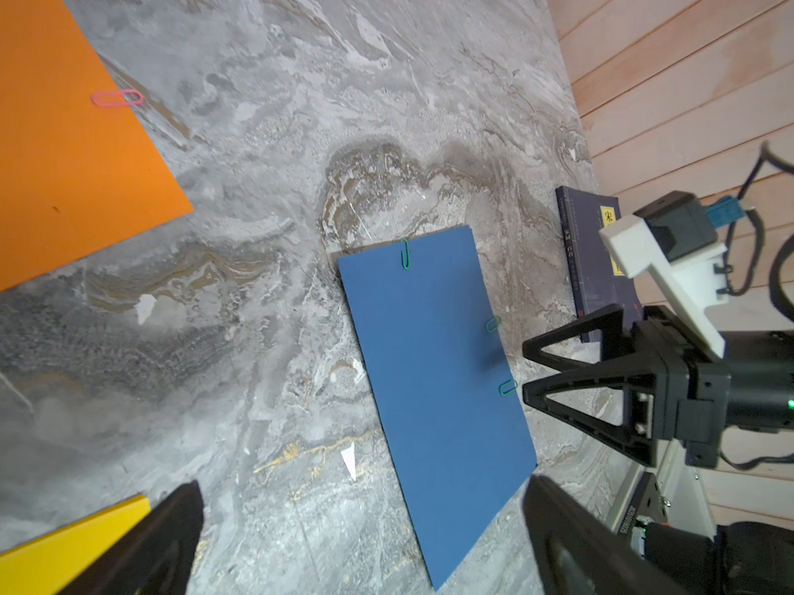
In the tool frame, what's the up-or-down component of the offset to the orange document from the tool axis (centimetres)? Return JSON. Use signs: + is up.

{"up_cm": 7.1}

Moving forward 20 cm along where it's aimed, does the hand stay short of the orange document? Return JSON.

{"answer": false}

Tell me whether the orange document sits left of the fingers. Return JSON.

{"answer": true}

